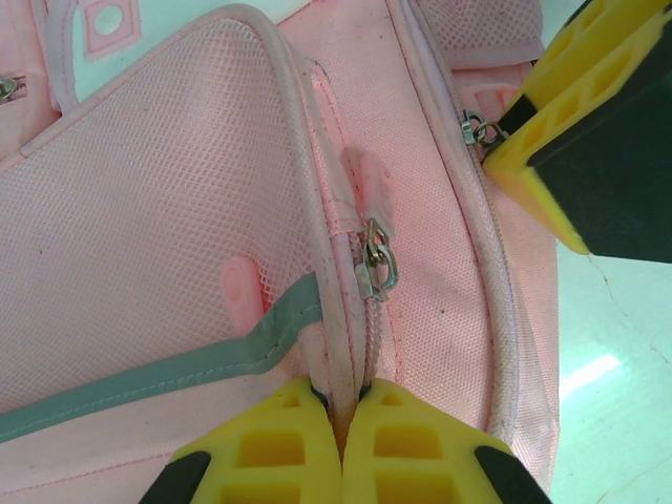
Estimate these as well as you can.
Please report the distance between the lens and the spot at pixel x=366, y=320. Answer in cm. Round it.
8cm

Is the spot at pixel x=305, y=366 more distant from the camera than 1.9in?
Yes

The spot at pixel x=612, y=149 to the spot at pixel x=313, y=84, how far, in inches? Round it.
3in

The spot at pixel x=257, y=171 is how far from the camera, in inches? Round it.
4in

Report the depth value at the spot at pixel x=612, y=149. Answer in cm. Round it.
9cm

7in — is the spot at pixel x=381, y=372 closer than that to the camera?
Yes

